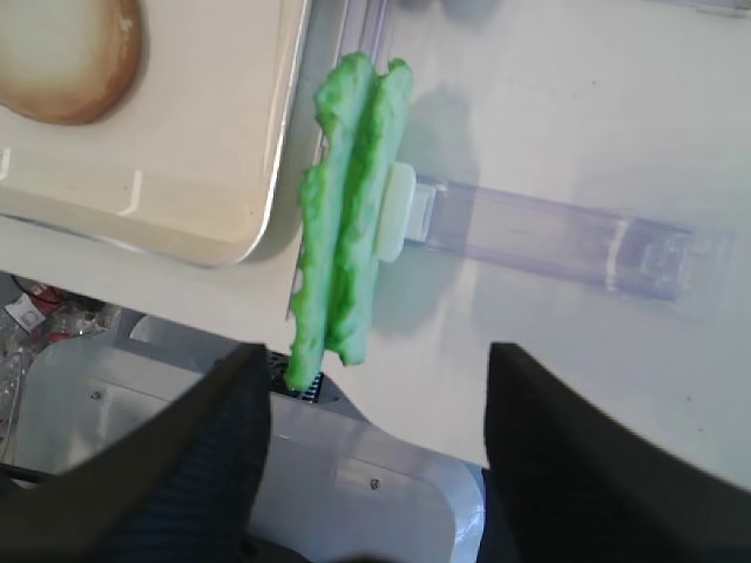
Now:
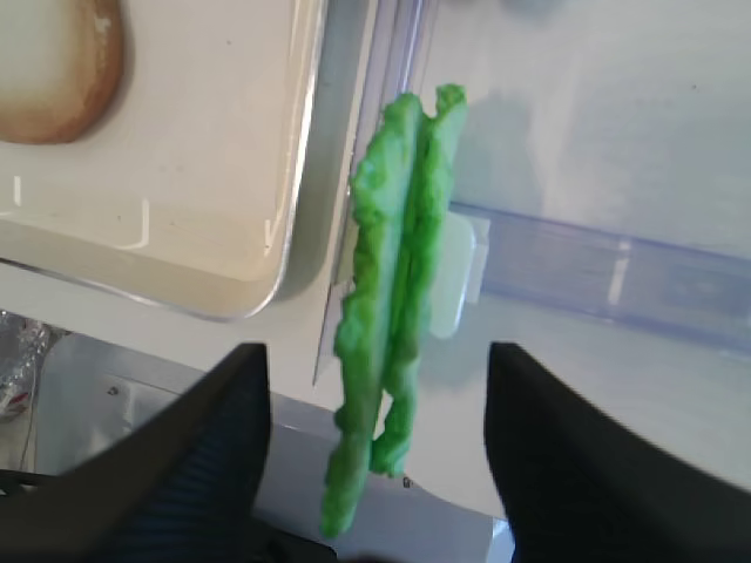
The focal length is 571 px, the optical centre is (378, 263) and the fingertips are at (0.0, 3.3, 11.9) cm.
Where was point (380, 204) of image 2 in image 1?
[335, 111]
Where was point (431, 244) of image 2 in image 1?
[374, 150]
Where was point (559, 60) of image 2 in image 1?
[492, 59]
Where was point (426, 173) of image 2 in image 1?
[373, 108]
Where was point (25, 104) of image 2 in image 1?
[55, 87]
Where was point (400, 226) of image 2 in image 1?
[352, 139]
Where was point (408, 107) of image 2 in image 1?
[361, 59]
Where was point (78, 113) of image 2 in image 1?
[99, 95]
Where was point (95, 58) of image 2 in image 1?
[118, 50]
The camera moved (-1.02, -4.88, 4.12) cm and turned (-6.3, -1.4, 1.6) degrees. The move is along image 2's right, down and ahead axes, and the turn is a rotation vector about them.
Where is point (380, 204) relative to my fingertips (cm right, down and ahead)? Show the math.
In image 1: (335, 111)
Lens distortion: small
Without the rotation = (335, 111) rotated by (6.3, 1.4, -1.6) degrees = (342, 43)
Disparity in y = 43 - 204 = -161 px
Pixels from centre = 43 - 263 = -220 px
Depth = (focal length * move down - pixels from centre * move ahead) / disparity = (571 * (-4.88) - (-220) * 4.12) / (-161) = (-2786.48 - (-906.4)) / (-161) = -1880.08 / (-161) = 11.7 cm
Right of the camera = (x - centre x) * depth / focal length = (380 - 378) * 11.7 / 571 = 0.0 cm
Down from the camera = (y - centre y) * depth / focal length = (204 - 263) * 11.7 / 571 = -1.2 cm
From the fingertips = (right, down, depth) - fingertips = (0.0, -1.2, 11.7) - (0.0, 3.3, 11.9) = (0.0, -4.5, -0.2) cm
Would closing now pinch that exact spot? no
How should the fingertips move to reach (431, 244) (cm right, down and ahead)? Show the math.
In image 1: (374, 150)
Lens distortion: small
Without the rotation = (374, 150) rotated by (6.3, 1.4, -1.6) degrees = (384, 83)
Disparity in y = 83 - 244 = -161 px
Pixels from centre = 83 - 263 = -180 px
Depth = (focal length * move down - pixels from centre * move ahead) / disparity = (571 * (-4.88) - (-180) * 4.12) / (-161) = (-2786.48 - (-741.6)) / (-161) = -2044.88 / (-161) = 12.7 cm
Right of the camera = (x - centre x) * depth / focal length = (431 - 378) * 12.7 / 571 = 1.2 cm
Down from the camera = (y - centre y) * depth / focal length = (244 - 263) * 12.7 / 571 = -0.4 cm
From the fingertips = (right, down, depth) - fingertips = (1.2, -0.4, 12.7) - (0.0, 3.3, 11.9) = (1.2, -3.7, 0.8) cm
Would closing now pinch that exact spot? no
